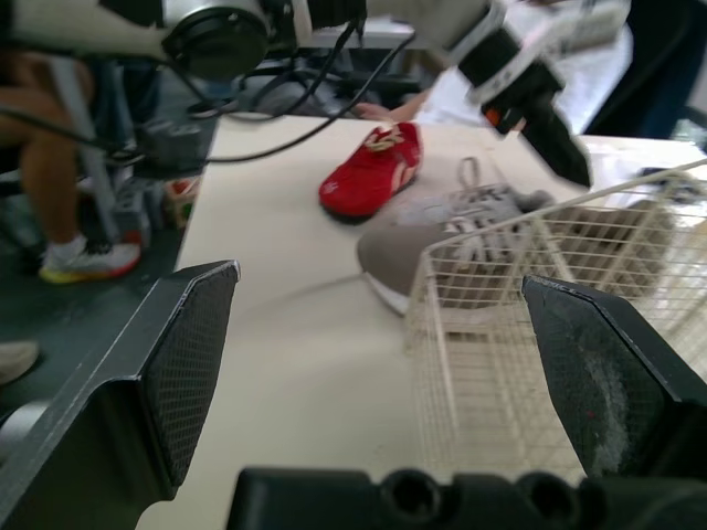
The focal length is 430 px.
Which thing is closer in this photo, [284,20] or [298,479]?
[298,479]

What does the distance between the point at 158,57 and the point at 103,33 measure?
0.034 m

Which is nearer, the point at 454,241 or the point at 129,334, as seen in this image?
the point at 129,334

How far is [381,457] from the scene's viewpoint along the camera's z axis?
0.265 metres

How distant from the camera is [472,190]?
448 millimetres

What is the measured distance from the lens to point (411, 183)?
1.693 feet

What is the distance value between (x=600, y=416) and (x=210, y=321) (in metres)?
0.072

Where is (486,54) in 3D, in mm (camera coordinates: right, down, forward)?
(104, -158, 330)

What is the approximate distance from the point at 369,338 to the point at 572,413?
25.6 cm

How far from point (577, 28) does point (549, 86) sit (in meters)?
0.044

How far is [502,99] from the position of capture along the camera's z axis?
0.339 m

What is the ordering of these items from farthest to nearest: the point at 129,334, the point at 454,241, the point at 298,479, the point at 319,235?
the point at 319,235
the point at 454,241
the point at 129,334
the point at 298,479

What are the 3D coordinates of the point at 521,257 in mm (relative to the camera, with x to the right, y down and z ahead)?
(119, -2, 302)

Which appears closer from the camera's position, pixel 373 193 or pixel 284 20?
pixel 284 20

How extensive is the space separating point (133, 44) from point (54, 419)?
312 mm

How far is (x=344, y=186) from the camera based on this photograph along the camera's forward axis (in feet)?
1.515

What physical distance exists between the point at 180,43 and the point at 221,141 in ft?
0.911

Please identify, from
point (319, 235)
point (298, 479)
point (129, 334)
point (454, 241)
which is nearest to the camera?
point (298, 479)

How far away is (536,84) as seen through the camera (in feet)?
1.080

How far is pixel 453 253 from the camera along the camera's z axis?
31.1 cm

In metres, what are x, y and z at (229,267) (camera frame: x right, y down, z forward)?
(-0.027, 0.001, 0.097)

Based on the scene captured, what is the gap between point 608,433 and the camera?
7.0cm

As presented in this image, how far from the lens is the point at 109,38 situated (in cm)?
28.9
